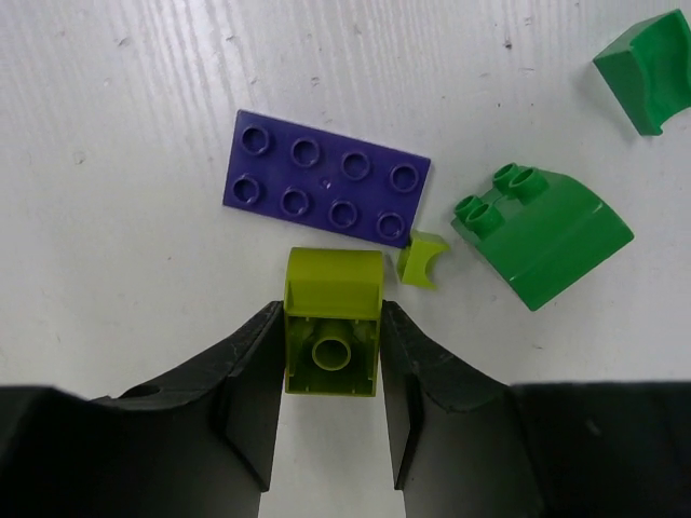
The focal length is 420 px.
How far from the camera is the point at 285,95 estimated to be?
137 mm

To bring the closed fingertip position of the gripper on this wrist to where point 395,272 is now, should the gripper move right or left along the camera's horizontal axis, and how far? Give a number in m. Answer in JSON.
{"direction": "right", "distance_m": 0.023}

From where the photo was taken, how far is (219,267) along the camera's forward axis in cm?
15.5

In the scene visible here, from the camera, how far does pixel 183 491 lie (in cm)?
6.2

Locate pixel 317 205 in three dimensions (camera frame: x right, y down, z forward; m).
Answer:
(-0.010, -0.020, 0.140)

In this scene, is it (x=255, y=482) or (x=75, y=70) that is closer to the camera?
(x=255, y=482)

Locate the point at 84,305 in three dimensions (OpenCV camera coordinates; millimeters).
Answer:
(-100, 16, 159)

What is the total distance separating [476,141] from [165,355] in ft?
0.463

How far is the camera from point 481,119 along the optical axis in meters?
0.140

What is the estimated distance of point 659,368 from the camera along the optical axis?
0.171m

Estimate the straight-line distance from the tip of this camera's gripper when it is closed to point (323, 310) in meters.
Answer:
0.017

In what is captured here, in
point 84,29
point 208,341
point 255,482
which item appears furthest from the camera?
point 208,341

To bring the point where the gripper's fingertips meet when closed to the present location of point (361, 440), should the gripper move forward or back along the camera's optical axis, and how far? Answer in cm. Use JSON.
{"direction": "forward", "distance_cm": 3.0}

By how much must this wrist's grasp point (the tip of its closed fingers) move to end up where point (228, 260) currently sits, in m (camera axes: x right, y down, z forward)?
(-0.038, -0.018, 0.005)

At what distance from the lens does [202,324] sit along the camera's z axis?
162 mm

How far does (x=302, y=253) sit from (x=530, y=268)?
2.81 inches

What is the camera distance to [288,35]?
0.434 feet

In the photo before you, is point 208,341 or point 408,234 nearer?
point 408,234

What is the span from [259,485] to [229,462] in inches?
1.14

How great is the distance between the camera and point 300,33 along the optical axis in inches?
5.20

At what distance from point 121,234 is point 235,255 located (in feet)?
0.136

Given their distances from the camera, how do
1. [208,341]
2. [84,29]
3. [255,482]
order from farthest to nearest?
[208,341]
[84,29]
[255,482]

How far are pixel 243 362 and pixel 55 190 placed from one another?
4.24 inches

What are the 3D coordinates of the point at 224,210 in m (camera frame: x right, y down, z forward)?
(-0.044, -0.019, 0.149)

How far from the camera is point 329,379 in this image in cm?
14.5

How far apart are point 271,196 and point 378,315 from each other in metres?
0.052

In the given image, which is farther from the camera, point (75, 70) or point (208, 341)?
point (208, 341)
